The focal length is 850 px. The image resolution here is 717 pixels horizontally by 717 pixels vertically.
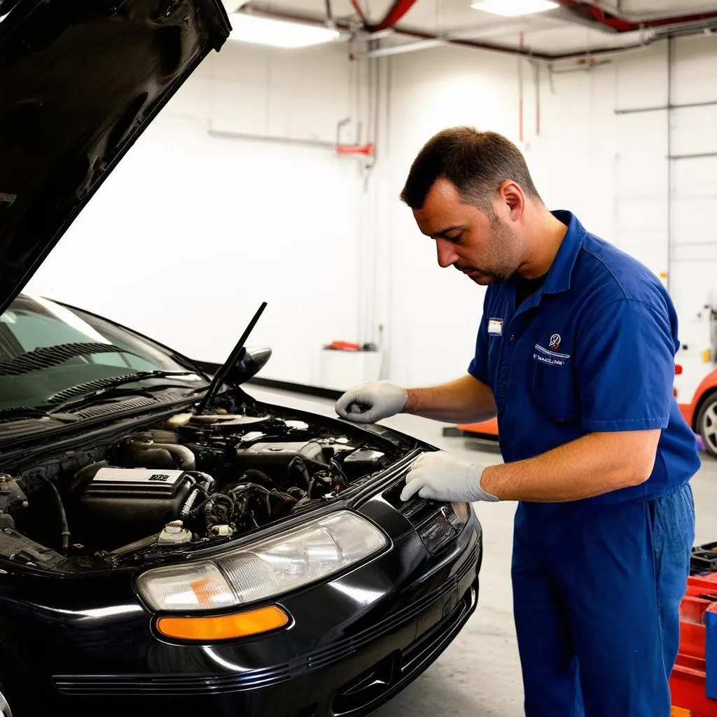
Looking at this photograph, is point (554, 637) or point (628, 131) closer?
point (554, 637)

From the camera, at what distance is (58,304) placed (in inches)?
121

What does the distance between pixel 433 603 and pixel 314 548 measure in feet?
1.17

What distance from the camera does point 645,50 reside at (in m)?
7.19

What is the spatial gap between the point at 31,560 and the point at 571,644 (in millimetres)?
1192

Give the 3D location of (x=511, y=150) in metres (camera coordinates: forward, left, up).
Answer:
(1.74, -0.31, 0.42)

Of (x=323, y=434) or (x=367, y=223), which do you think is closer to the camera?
(x=323, y=434)

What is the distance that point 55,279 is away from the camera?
265 inches

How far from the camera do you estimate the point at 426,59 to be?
846 centimetres

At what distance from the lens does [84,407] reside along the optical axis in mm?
2465

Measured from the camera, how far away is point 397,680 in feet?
6.30

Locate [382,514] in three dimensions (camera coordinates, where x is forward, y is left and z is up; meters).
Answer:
(2.04, -0.06, -0.37)

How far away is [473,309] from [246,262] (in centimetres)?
223

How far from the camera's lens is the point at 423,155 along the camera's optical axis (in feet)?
5.82

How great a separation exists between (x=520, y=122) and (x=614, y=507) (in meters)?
6.83

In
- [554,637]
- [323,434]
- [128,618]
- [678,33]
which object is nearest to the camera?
[128,618]

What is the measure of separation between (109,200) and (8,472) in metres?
5.35

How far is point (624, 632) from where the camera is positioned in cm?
172

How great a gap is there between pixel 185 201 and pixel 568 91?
3.58 metres

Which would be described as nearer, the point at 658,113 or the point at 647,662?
the point at 647,662

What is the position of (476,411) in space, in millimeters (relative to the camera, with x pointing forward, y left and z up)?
(2322, -322, -144)

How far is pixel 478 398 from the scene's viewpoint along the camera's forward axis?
2293 mm

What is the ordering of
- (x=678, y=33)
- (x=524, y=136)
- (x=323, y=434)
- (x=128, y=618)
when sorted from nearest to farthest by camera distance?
(x=128, y=618), (x=323, y=434), (x=678, y=33), (x=524, y=136)
